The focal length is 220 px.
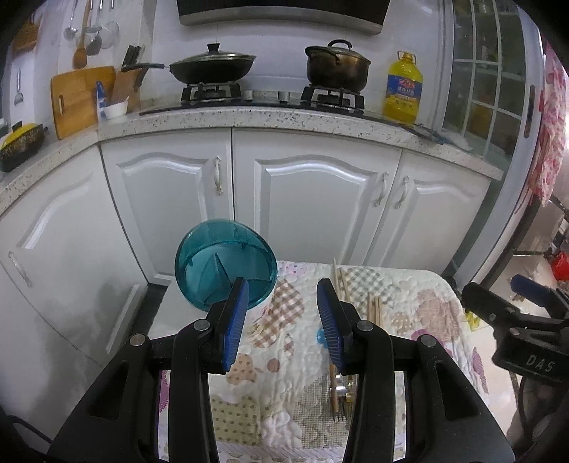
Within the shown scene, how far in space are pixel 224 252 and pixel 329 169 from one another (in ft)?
1.200

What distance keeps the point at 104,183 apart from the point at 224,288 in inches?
23.93

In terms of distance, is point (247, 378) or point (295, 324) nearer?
point (247, 378)

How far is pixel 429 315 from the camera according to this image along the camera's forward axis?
32.4cm

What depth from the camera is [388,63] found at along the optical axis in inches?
28.10

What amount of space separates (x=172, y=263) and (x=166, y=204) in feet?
0.904

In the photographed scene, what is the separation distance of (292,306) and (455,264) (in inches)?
33.41

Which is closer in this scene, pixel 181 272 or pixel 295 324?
pixel 181 272

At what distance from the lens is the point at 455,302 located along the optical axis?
1.102 feet

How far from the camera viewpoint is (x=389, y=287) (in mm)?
379

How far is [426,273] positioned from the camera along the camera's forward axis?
412 millimetres

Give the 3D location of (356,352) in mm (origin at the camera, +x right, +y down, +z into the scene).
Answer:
(28, 44, 68)

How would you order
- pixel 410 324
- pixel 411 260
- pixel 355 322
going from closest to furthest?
pixel 355 322 → pixel 410 324 → pixel 411 260

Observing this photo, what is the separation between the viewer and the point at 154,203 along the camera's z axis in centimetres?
60.0

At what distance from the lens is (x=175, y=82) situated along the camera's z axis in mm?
805

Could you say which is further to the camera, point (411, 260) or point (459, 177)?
point (411, 260)

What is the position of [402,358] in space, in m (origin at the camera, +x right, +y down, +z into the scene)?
(0.045, 0.047, 0.063)

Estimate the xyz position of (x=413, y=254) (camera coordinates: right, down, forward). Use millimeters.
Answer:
(494, 82, 716)

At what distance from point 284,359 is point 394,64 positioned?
1130 millimetres

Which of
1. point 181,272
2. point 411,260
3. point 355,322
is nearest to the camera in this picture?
point 355,322

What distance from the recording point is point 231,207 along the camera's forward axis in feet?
2.000

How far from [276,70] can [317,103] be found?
1.238 feet

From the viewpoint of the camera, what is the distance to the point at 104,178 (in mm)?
522
